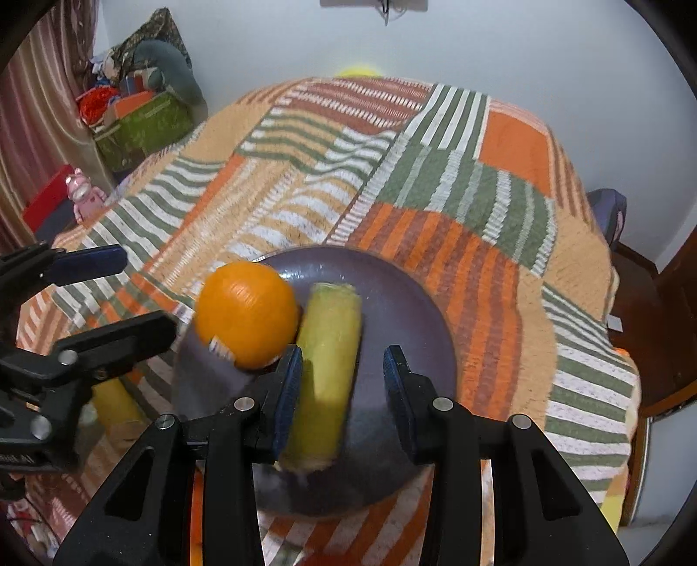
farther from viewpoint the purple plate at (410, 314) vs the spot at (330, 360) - the purple plate at (410, 314)
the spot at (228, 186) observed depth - 0.28 m
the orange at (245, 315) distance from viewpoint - 0.14 m
